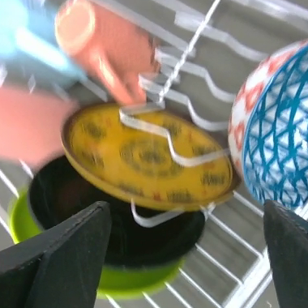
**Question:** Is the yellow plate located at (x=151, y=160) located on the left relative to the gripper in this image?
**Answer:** yep

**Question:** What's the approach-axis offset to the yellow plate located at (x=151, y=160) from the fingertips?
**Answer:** around 9.4cm

